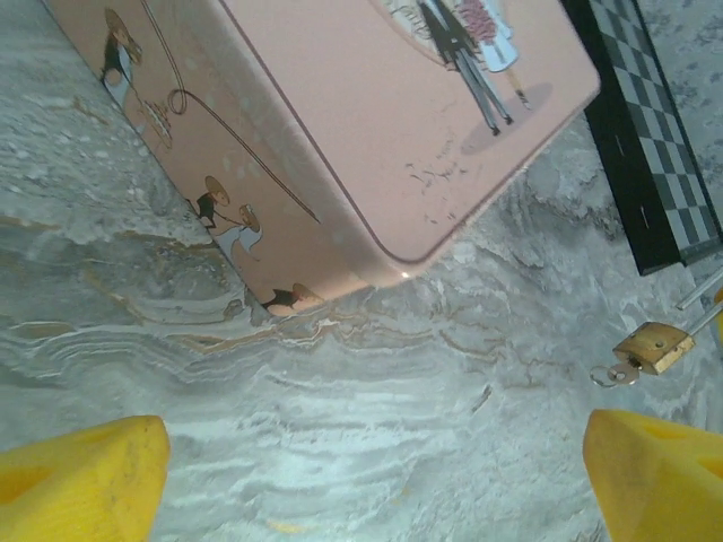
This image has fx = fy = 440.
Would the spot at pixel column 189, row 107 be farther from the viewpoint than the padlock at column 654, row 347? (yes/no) No
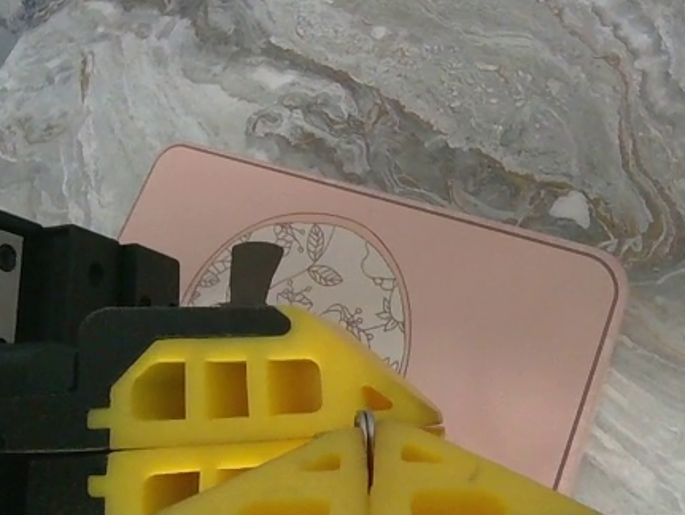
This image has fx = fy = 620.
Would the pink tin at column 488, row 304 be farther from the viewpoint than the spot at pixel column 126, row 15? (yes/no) No
